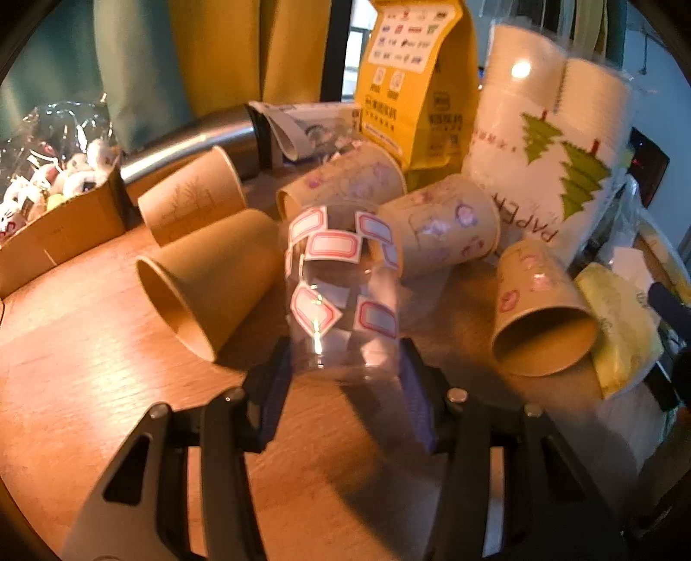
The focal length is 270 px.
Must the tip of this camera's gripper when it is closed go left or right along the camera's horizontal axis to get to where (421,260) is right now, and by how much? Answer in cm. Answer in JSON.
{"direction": "right", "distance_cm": 5.1}

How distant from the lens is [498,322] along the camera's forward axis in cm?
13.7

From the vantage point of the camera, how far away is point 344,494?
0.331 ft

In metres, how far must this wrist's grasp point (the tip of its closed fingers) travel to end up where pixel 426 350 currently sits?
0.063

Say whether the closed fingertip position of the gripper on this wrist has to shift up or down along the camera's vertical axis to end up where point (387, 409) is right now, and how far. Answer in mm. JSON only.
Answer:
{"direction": "down", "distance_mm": 37}

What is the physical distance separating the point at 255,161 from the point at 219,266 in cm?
18.6

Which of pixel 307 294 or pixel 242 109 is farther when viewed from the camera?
pixel 242 109

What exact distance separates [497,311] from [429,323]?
0.048m

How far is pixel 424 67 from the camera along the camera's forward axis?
17.0 cm

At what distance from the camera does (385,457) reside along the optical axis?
0.116 meters

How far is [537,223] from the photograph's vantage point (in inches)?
7.07

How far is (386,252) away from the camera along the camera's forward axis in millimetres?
120

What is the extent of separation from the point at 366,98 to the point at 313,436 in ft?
1.126

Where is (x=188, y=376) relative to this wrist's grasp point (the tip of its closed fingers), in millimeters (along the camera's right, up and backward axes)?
(-93, -22, -2)

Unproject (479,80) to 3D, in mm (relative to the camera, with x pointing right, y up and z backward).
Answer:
(138, 204, -185)

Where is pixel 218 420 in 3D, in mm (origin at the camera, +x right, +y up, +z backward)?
(-36, -40, -62)

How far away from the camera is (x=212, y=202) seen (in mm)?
182

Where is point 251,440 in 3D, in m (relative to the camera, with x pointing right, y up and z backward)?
(-0.026, -0.046, -0.063)

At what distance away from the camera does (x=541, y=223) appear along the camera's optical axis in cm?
17.6

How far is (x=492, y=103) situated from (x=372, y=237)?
177 mm

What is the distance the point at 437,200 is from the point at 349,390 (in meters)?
0.136

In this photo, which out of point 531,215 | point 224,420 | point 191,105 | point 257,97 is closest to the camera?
point 224,420

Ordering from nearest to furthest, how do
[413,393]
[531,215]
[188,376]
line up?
[413,393] → [188,376] → [531,215]

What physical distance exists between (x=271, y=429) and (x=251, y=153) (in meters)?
0.260

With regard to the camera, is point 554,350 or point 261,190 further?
point 261,190

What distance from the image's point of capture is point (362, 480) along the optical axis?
0.107 m

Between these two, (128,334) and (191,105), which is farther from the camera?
(191,105)
